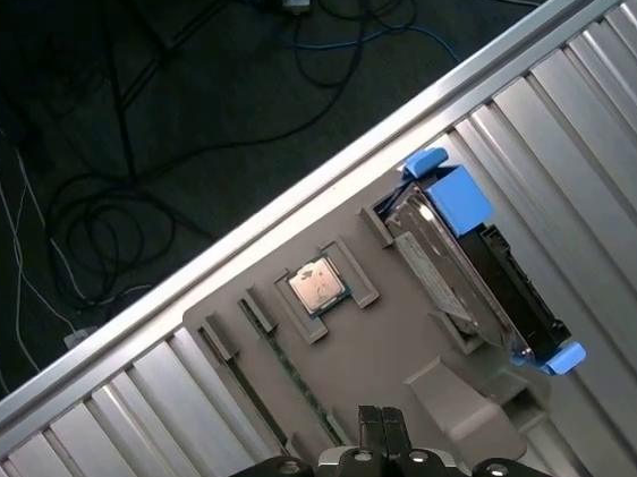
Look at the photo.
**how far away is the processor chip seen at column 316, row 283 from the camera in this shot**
33.4 cm.

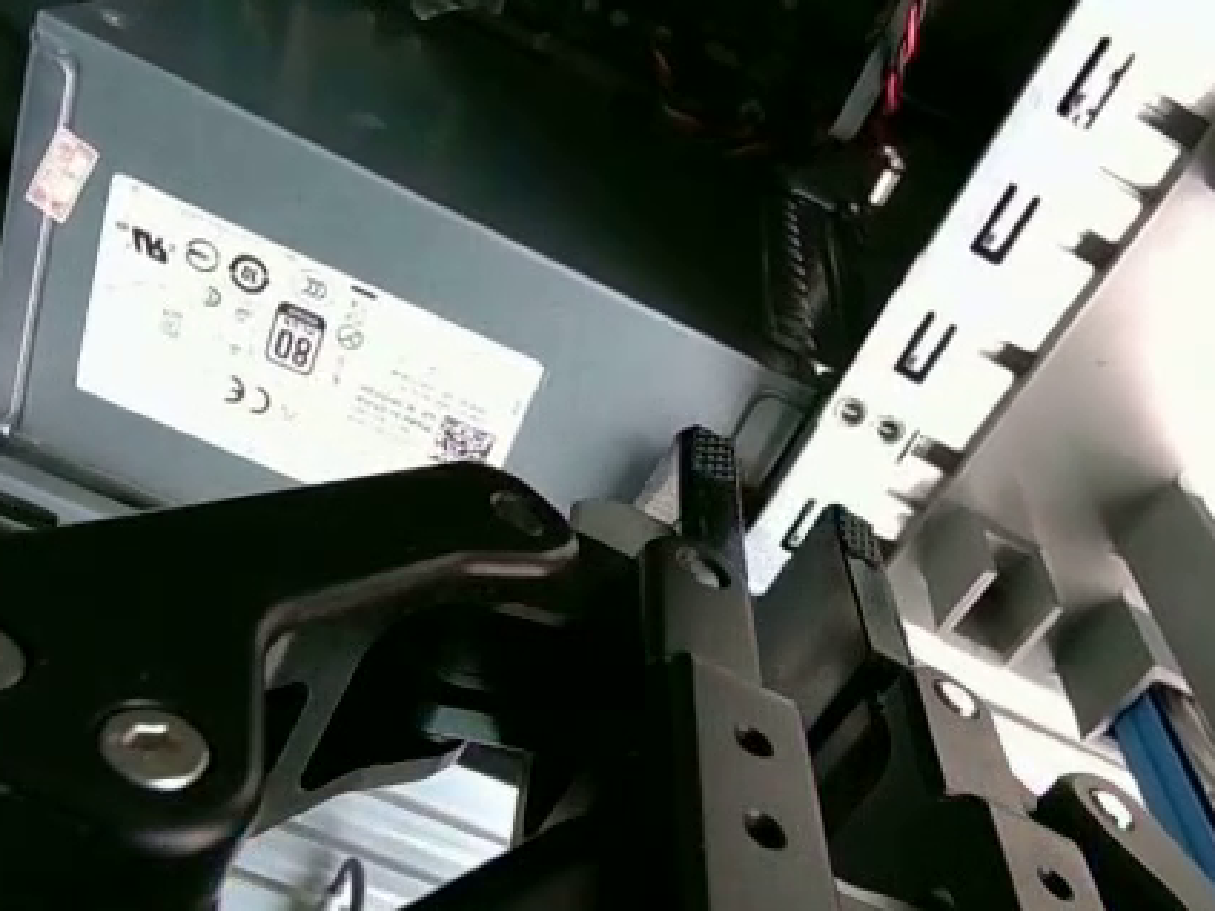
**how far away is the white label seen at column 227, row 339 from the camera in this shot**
20.1 cm.

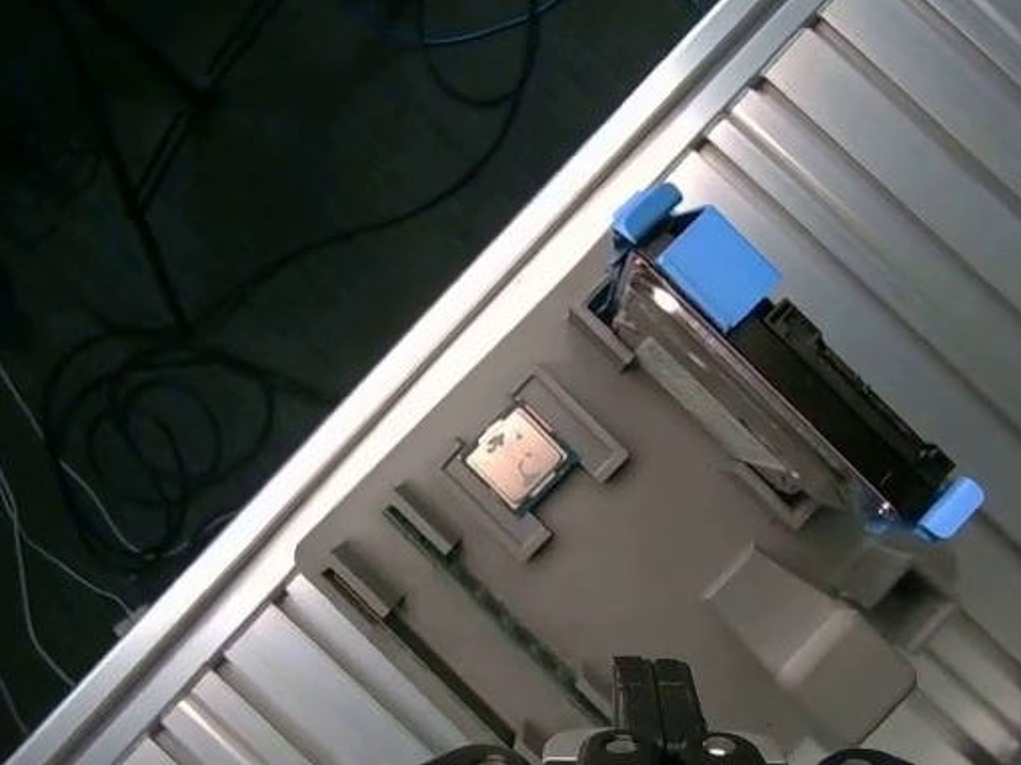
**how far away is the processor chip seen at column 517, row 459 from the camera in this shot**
33.4 cm.

